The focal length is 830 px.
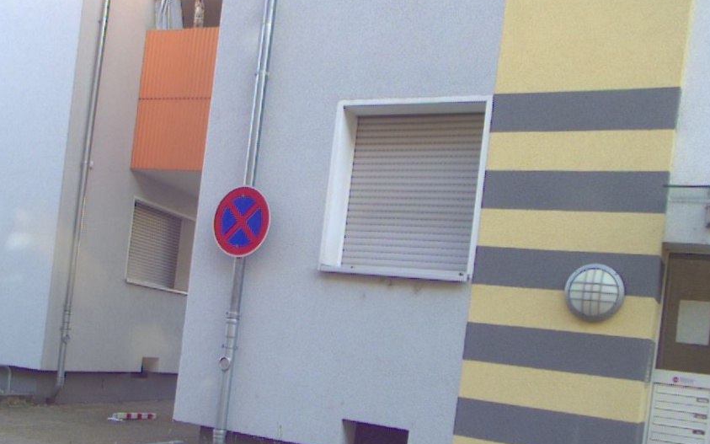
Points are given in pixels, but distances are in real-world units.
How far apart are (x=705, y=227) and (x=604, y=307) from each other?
2.65 ft

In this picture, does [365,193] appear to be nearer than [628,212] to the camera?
No

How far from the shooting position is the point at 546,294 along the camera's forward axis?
20.6 ft

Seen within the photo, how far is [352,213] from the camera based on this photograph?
728cm

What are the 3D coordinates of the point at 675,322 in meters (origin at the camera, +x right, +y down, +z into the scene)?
(2.30, 0.72, 6.32)

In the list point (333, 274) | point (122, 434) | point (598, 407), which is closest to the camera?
point (598, 407)

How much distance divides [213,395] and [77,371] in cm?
566

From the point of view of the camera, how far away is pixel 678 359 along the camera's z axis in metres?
6.26

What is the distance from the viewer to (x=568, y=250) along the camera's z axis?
246 inches

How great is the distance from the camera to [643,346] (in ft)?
19.4

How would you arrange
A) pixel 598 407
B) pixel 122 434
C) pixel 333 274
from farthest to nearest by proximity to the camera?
pixel 122 434 → pixel 333 274 → pixel 598 407

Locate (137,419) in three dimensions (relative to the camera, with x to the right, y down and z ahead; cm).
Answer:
(-306, 267, 1124)

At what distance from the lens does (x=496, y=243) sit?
6470 mm

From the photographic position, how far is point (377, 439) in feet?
22.4

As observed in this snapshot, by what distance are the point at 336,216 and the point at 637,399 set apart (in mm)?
2731

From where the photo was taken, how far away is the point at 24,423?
9.55 meters

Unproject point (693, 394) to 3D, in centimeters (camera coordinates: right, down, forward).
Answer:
(239, 120, 617)

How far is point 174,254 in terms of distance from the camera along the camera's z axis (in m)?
15.3

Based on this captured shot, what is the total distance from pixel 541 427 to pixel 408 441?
121 centimetres

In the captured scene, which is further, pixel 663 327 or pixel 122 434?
pixel 122 434

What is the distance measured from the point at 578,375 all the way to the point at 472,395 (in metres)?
0.77

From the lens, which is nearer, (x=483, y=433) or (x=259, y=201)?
(x=483, y=433)

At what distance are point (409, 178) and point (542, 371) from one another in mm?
1943
